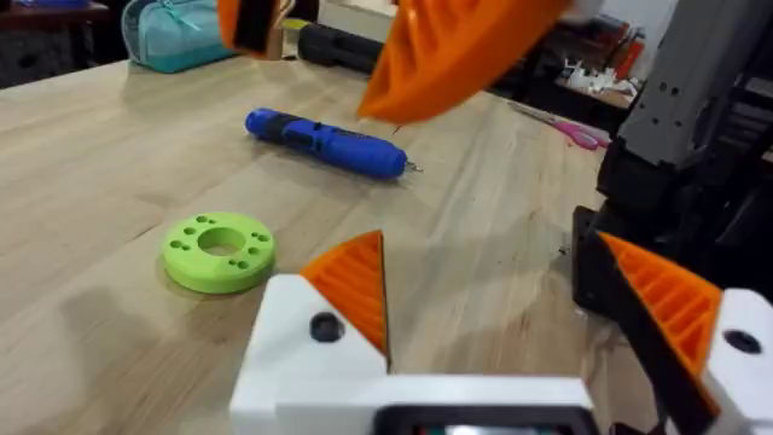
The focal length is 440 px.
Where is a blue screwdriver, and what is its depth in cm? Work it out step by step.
Location: (360, 152)
Edge pixels: (246, 118), (420, 171)
Apparent span = √((420 - 246)² + (171 - 118)²) = 182 px
True span ≈ 23.5 cm
Depth = focal length × true span / apparent span = 440 × 23.5 / 182 = 56.8 cm
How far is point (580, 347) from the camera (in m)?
0.392
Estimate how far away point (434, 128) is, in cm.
73.0
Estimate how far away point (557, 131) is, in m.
0.848
